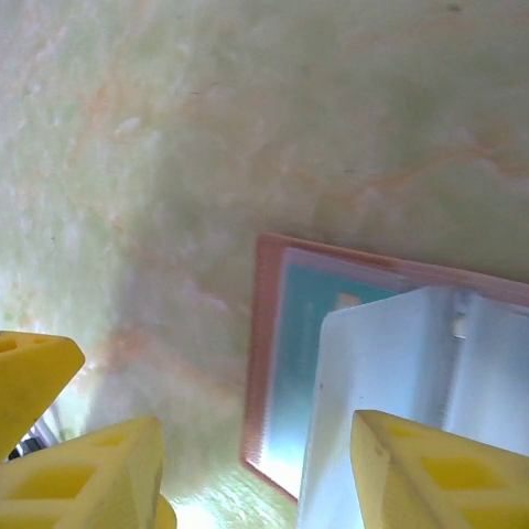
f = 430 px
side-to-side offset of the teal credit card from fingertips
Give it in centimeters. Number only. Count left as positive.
-2.2

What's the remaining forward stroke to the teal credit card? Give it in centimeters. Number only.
6.4

